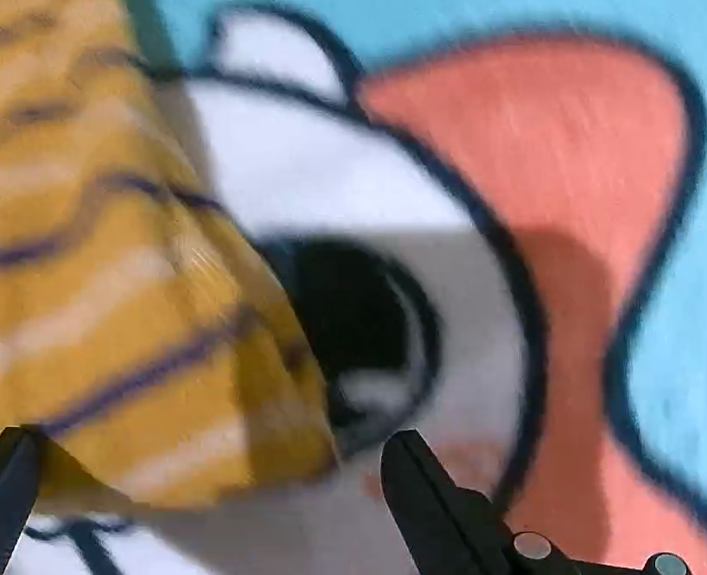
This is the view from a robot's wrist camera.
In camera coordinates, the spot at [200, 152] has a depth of 17.7 cm.
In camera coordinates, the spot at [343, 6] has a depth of 17.7 cm.
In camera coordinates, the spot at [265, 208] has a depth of 17.1 cm.
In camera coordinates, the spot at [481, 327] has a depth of 16.1 cm.
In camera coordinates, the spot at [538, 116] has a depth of 16.3 cm.
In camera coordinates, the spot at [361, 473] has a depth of 16.0 cm.
